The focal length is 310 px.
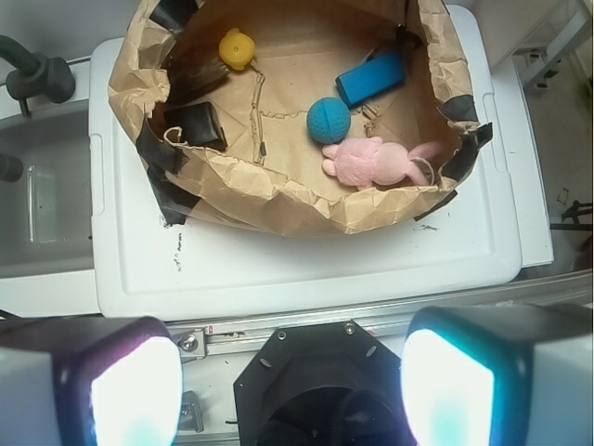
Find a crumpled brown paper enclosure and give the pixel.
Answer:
(270, 195)

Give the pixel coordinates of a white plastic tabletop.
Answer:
(306, 269)

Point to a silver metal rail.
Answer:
(218, 337)

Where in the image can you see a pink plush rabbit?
[373,163]

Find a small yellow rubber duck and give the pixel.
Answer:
(237, 48)

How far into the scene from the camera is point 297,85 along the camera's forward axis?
282 millimetres
